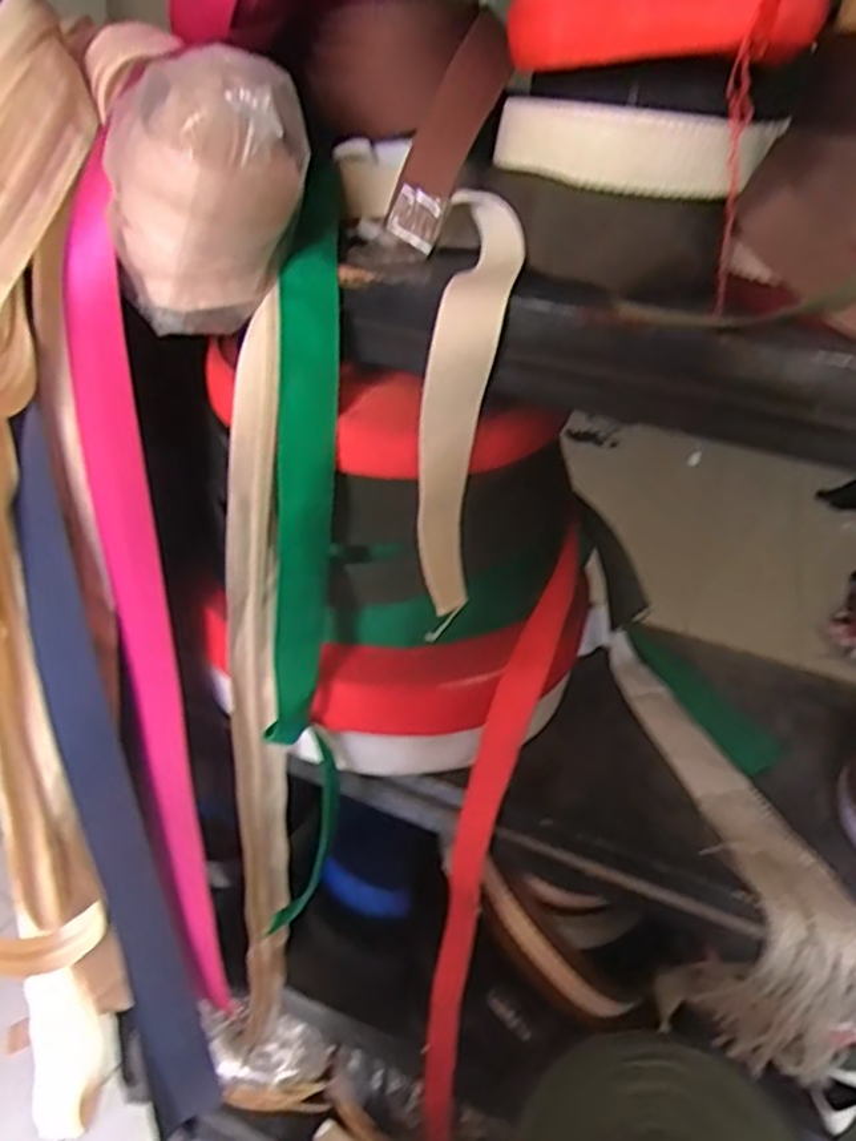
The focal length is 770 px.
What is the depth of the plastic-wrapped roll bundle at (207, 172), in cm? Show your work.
Edge pixels: (209, 45), (209, 334)
Physical span ~ 11.1 cm
Apparent span = 334 - 45 = 289 px
Depth = focal length * physical span / apparent span = 770 * 11.1 / 289 = 29.6 cm
